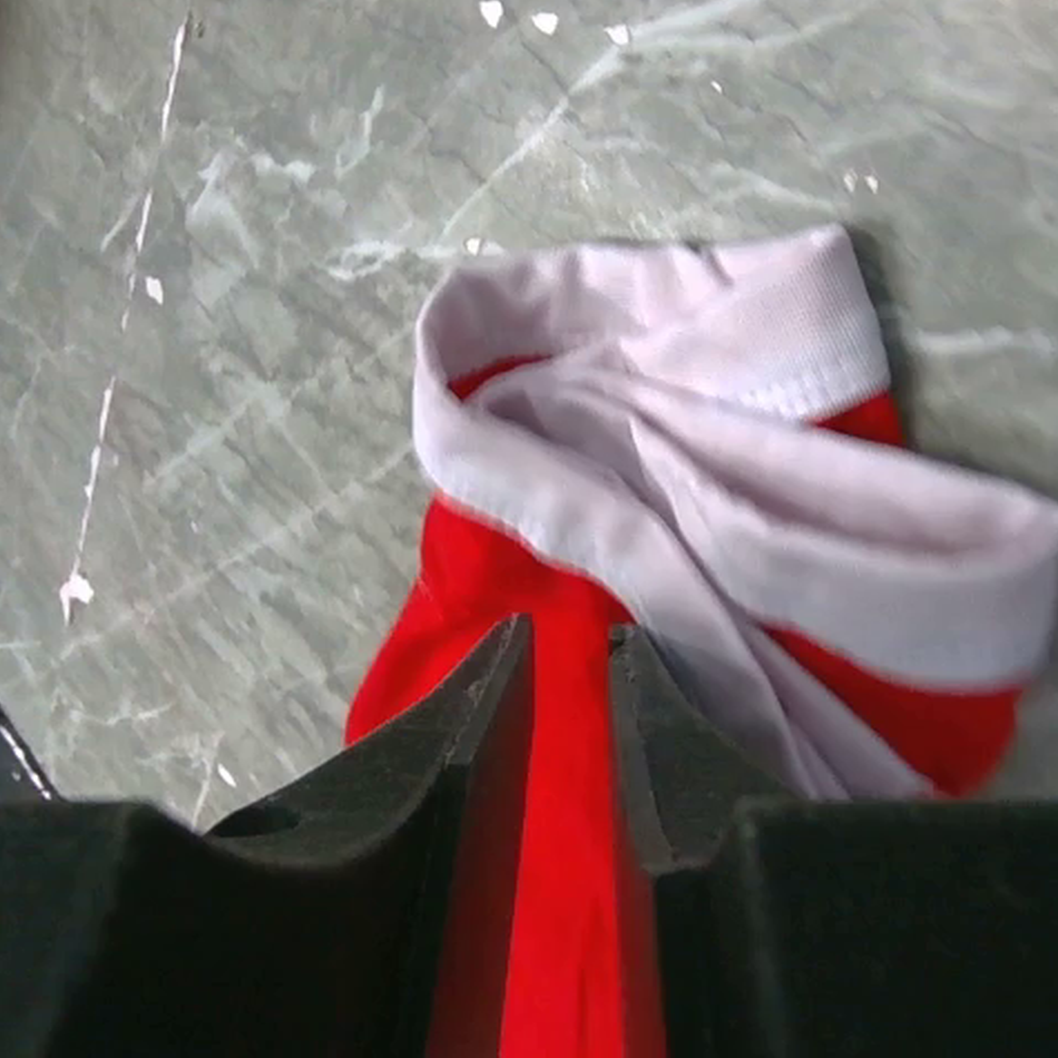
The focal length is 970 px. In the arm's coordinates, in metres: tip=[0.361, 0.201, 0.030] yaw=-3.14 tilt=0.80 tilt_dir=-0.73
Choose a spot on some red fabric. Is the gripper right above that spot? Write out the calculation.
Red fabric: pixel (562, 907)
Spot straight below the gripper: (592, 624)
Offset right in the picture: about 0.000 m
Offset up in the picture: about -0.051 m
Picture right, in the arm's axes = (cos(yaw), sin(yaw)) = (cos(-3.14), sin(-3.14)) = (-1.000, -0.002)
Picture up, in the arm's axes = (-sin(yaw), cos(yaw)) = (0.002, -1.000)
Move = offset right * picture right + offset up * picture up = 0.000 * (-1.000, -0.002) + (-0.051) * (0.002, -1.000) = (0.000, 0.051) m
New position = tip + move = (0.361, 0.201) + (0.000, 0.051) = (0.361, 0.252) m
Length of the move = sqrt(0.000^2 + 0.051^2) = 0.051 m
Lined up (within 0.02 m)? 0.051 >= 0.02, so no
